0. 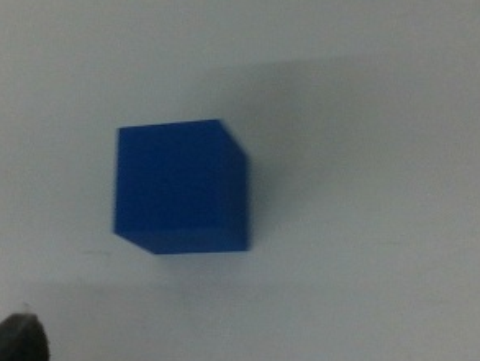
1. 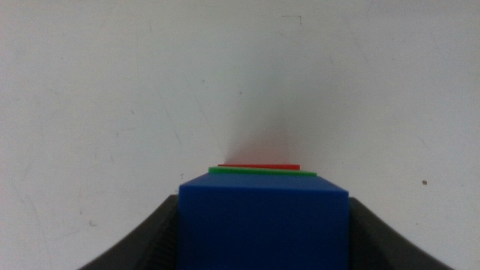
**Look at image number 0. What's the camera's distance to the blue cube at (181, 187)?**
Relative to the camera, the blue cube at (181, 187) sits at a depth of 32.2 centimetres.

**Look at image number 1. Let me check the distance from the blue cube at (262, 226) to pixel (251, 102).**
A string stretched from the blue cube at (262, 226) to pixel (251, 102) would measure 16.2 centimetres.

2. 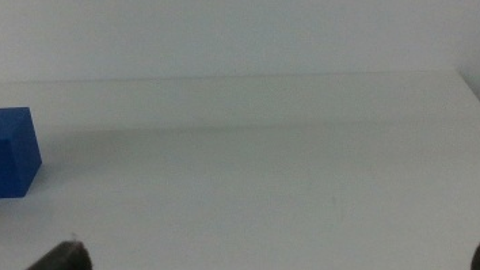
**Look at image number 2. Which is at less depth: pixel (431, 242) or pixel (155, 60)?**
From the camera's viewpoint, the closer of pixel (431, 242) and pixel (155, 60) is pixel (431, 242).

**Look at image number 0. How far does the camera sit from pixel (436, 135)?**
Looking through the camera, pixel (436, 135) is about 35.6 centimetres away.

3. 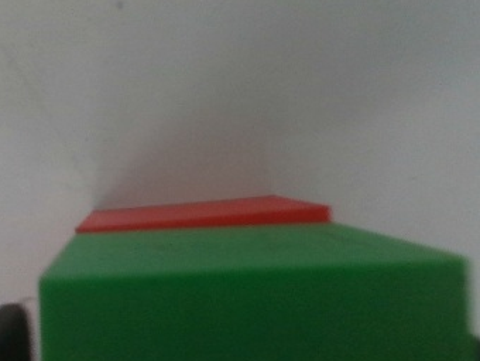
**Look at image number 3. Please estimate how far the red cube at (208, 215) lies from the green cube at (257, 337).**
The distance of the red cube at (208, 215) from the green cube at (257, 337) is about 8.2 centimetres.

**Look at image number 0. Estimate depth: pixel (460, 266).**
Judging by eye, pixel (460, 266) is 33.4 centimetres from the camera.

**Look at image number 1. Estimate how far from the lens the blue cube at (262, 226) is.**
The distance from the camera to the blue cube at (262, 226) is 10.7 centimetres.

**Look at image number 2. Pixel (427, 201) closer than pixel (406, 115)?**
Yes.

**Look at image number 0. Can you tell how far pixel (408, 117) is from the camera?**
The depth at pixel (408, 117) is 36.2 centimetres.

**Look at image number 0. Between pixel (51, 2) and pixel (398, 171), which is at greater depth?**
Measured from the camera, the farther of pixel (51, 2) and pixel (398, 171) is pixel (51, 2).

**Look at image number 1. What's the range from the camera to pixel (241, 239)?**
The camera is separated from pixel (241, 239) by 10.7 centimetres.

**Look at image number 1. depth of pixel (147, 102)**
The depth of pixel (147, 102) is 25.8 centimetres.

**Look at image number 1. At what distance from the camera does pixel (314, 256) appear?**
The depth at pixel (314, 256) is 10.6 centimetres.

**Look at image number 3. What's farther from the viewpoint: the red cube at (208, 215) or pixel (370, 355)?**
Comparing pixel (370, 355) and the red cube at (208, 215), the more distant object is the red cube at (208, 215).

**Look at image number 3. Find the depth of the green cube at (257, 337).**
Judging by eye, the green cube at (257, 337) is 7.2 centimetres from the camera.

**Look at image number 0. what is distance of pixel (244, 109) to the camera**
The depth of pixel (244, 109) is 38.3 centimetres.

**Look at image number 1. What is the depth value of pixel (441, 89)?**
From the lens, pixel (441, 89) is about 26.5 centimetres away.

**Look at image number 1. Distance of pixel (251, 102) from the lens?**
The camera sees pixel (251, 102) at a depth of 26.0 centimetres.

